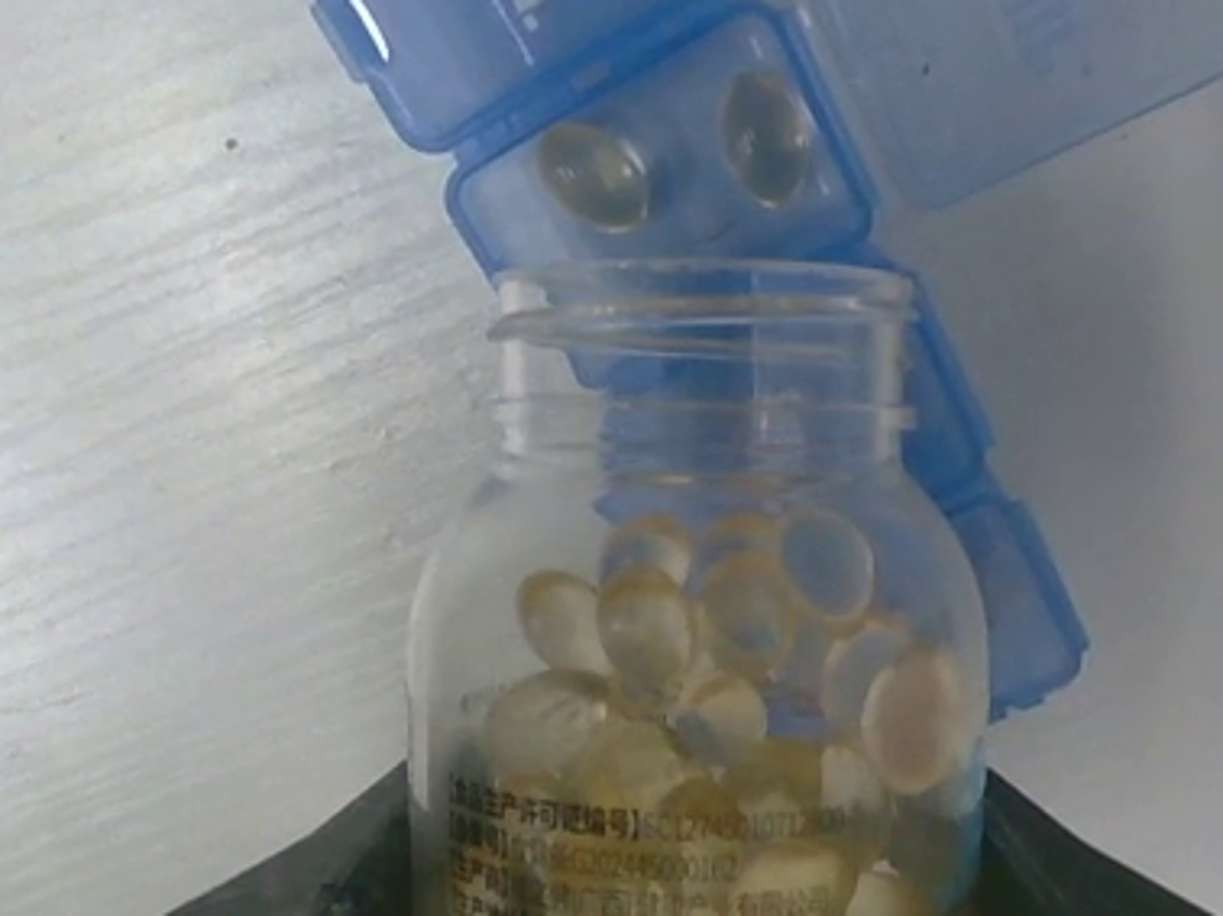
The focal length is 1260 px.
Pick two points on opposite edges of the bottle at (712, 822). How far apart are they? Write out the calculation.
Actual size ≈ 4.8 cm
Endpoints: (415, 822), (978, 822)
Size in pixels = 978 - 415 = 563 px
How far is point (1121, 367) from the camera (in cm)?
15.6
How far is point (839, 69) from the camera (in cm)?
12.4
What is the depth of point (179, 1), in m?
0.139
